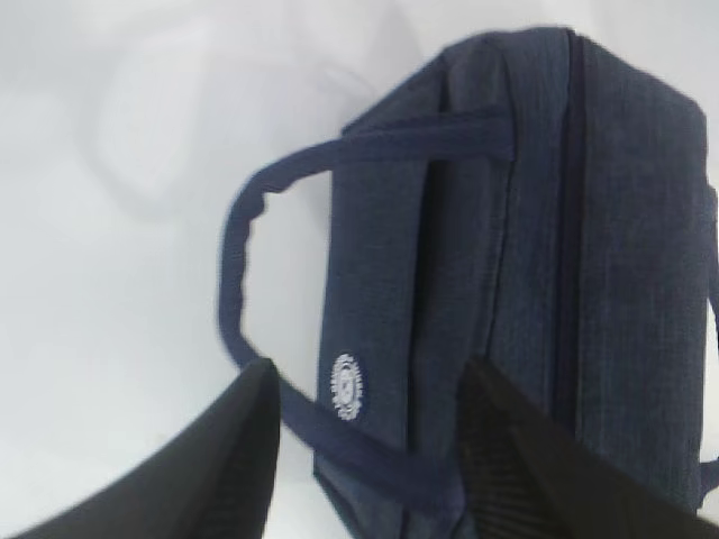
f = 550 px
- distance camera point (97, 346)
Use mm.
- The camera is 336 millimeters from point (97, 346).
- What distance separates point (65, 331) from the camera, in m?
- The camera is 0.333 meters from point (65, 331).
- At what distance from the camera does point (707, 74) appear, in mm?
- It's 433 millimeters away.
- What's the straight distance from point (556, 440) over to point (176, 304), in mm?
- Roughly 297 millimeters.
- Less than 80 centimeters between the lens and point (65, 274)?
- Yes.
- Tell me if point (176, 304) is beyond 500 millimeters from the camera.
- No.
